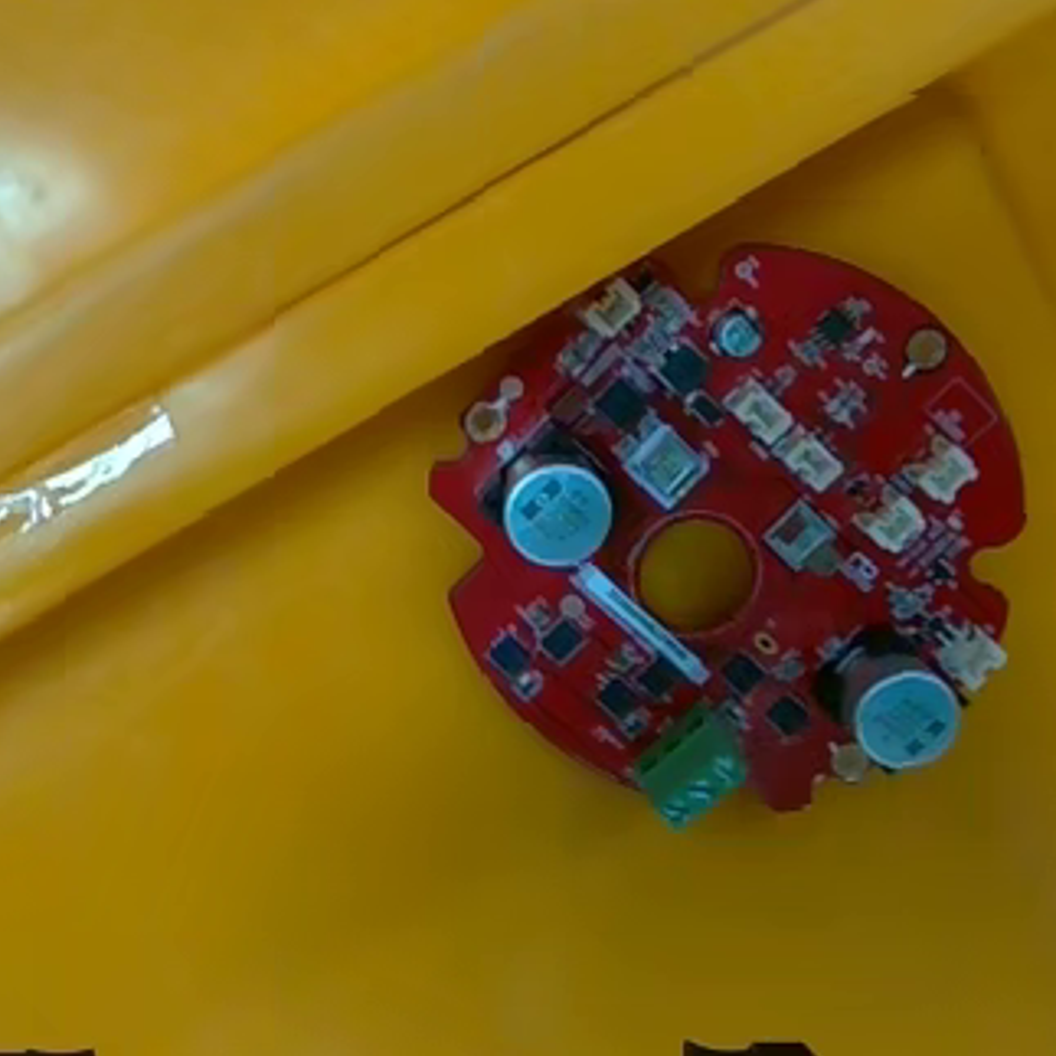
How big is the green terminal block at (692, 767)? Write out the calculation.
Actual span: about 1.6 cm
Opposite edges: (649, 800), (733, 737)
Apparent span = sqrt((733 - 649)^2 + (800 - 737)^2) = 105 px
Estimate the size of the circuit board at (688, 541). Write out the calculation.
Actual span: about 9.0 cm
Opposite edges: (461, 580), (1021, 484)
Apparent span = sqrt((1021 - 461)^2 + (580 - 484)^2) = 568 px
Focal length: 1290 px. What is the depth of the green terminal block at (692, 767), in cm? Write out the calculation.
Depth = focal length * actual span / apparent span = 1290 * 1.6 / 105 = 19.7 cm
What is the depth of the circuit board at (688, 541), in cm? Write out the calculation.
Depth = focal length * actual span / apparent span = 1290 * 9.0 / 568 = 20.4 cm
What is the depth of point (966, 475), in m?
0.195
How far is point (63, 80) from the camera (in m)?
0.199
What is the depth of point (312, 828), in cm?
21.6
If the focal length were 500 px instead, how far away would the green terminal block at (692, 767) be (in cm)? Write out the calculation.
Depth = focal length * actual span / apparent span = 500 * 1.6 / 105 = 7.6 cm
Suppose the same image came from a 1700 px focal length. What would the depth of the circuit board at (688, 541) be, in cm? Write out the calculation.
Depth = focal length * actual span / apparent span = 1700 * 9.0 / 568 = 26.9 cm
